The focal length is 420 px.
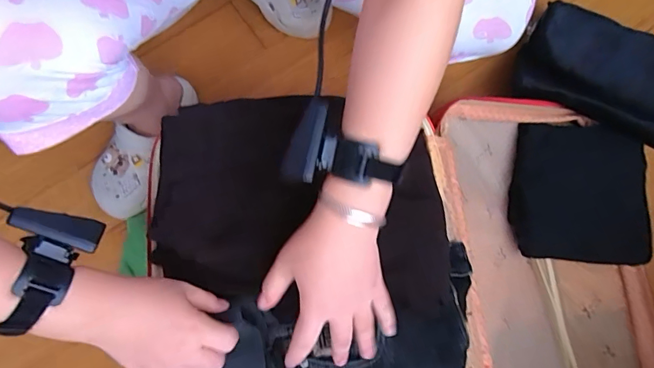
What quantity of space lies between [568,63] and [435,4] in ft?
1.462

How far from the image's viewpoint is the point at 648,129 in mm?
633

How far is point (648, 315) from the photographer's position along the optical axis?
2.072 feet

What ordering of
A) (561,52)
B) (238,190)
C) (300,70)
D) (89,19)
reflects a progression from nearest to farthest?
1. (89,19)
2. (238,190)
3. (561,52)
4. (300,70)

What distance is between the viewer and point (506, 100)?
23.19 inches

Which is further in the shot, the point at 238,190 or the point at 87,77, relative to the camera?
the point at 238,190

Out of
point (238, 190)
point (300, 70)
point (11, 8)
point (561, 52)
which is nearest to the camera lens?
point (11, 8)

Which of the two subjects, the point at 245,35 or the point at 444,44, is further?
the point at 245,35

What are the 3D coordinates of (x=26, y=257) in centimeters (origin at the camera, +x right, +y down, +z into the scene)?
(-23.3, 5.7, 32.4)

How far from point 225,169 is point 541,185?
1.627ft

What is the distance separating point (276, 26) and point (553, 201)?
54.9 cm

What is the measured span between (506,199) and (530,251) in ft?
0.281

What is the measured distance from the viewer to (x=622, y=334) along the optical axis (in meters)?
0.631

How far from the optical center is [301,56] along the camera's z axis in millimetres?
759

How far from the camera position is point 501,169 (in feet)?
2.147

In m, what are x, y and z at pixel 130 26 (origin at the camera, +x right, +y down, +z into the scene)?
(-0.181, -0.145, 0.386)

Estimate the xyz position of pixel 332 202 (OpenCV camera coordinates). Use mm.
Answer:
(4, 15, 350)

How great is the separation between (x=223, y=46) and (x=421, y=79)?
53.7 cm

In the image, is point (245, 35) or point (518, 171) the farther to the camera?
point (245, 35)

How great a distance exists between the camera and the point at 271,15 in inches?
28.51

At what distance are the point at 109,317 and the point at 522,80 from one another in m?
0.638

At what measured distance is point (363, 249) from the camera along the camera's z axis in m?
0.368

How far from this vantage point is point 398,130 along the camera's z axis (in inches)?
12.91
